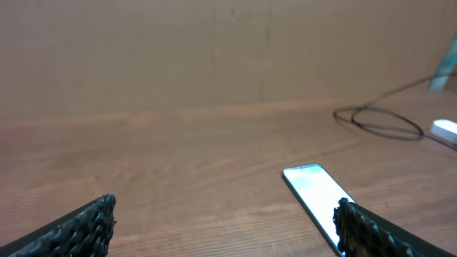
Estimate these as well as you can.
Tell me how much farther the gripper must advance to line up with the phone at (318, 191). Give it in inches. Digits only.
7.9
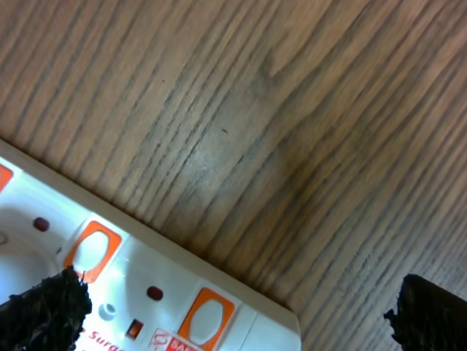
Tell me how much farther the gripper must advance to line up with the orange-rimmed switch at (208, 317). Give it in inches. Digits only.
0.8
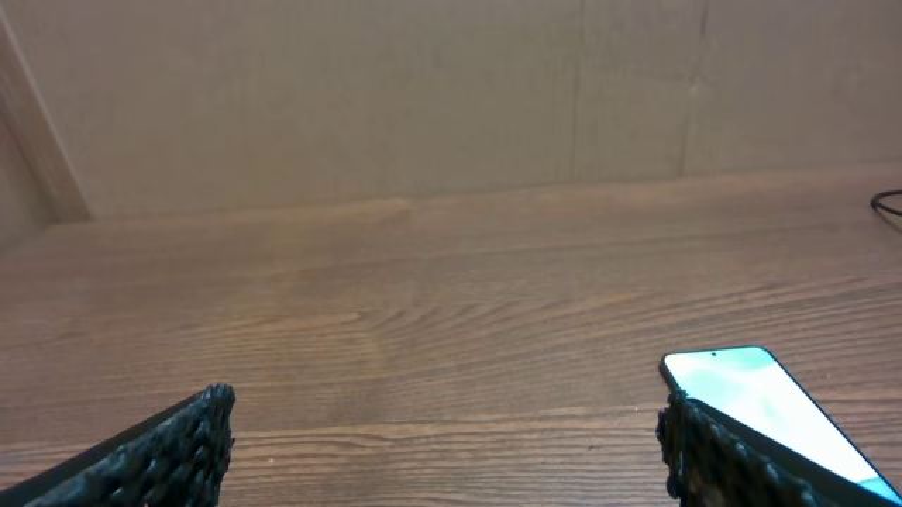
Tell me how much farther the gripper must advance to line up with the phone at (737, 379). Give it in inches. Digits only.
6.3
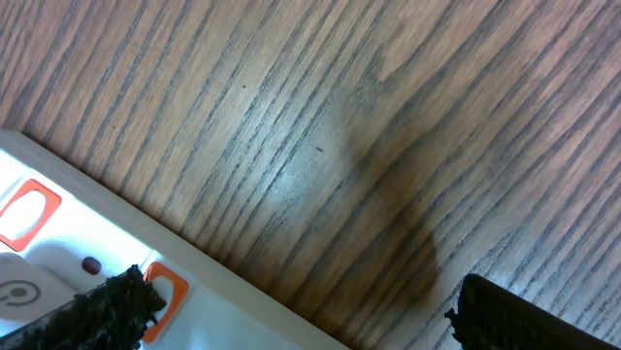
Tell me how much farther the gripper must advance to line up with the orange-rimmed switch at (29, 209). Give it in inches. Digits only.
0.8
